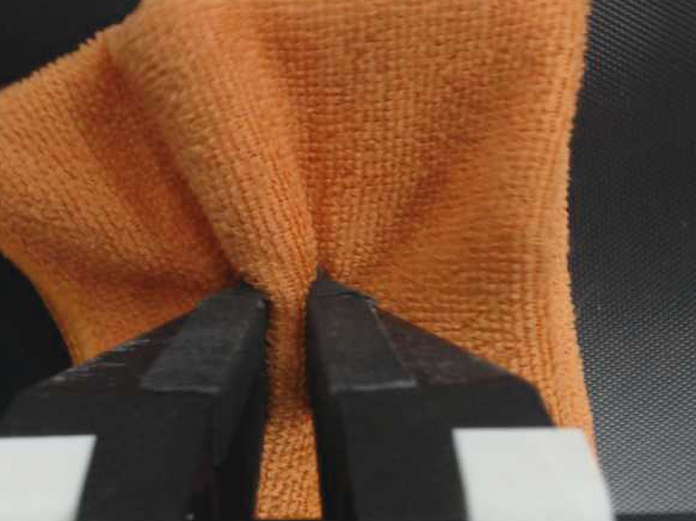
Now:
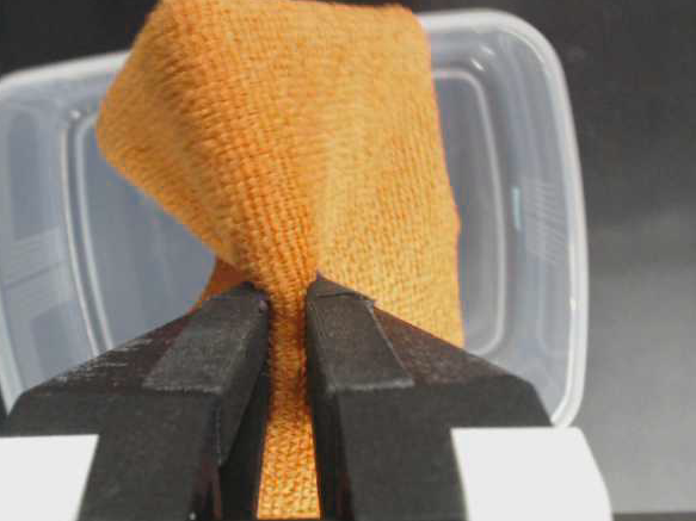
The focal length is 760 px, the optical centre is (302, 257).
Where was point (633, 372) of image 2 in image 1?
out of view
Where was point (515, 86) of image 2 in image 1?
out of view
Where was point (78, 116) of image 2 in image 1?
out of view
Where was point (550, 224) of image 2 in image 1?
out of view
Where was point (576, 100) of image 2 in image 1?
out of view
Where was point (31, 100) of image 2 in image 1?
out of view
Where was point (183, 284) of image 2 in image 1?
out of view
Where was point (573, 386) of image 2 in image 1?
out of view
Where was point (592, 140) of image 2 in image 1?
out of view
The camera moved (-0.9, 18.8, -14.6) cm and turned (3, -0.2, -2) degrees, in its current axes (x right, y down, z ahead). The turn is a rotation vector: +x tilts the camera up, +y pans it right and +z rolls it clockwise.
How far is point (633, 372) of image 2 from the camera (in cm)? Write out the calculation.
In image 1: out of view, so can't triangulate
Depth ≈ 35.0 cm
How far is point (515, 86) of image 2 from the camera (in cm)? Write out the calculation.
In image 1: out of view, so can't triangulate
Depth ≈ 31.4 cm
